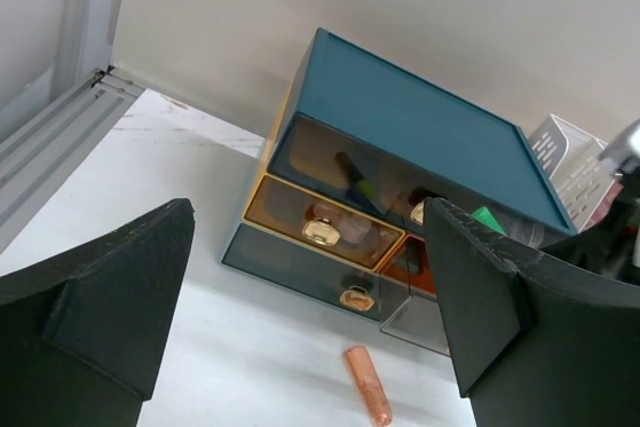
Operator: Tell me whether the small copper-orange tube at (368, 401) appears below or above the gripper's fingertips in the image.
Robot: Below
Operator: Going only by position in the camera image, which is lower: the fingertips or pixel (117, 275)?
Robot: Pixel (117, 275)
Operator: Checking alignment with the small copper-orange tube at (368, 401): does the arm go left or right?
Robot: Right
